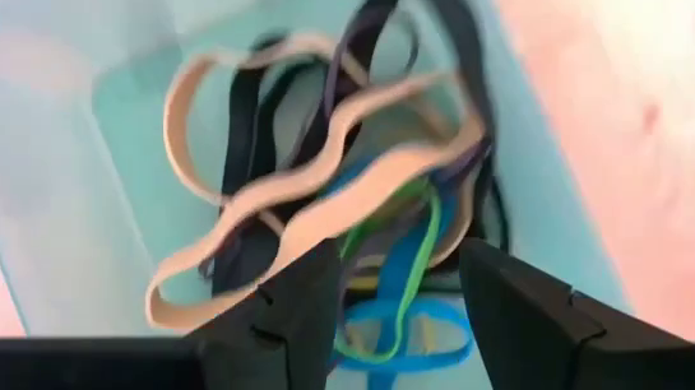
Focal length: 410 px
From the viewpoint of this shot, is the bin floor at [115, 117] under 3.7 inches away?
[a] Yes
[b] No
b
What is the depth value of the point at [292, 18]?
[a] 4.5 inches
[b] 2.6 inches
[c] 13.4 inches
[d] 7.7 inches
d
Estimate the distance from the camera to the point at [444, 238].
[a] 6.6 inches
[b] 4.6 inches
a
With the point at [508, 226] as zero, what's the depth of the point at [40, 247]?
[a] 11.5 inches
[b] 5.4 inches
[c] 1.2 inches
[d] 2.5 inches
c
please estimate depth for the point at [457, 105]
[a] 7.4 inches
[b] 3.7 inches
a
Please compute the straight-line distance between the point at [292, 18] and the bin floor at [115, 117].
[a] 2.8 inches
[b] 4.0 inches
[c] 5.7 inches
b
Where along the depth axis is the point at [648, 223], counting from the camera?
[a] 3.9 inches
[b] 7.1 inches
b
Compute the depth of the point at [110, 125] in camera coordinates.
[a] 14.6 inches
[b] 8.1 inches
b
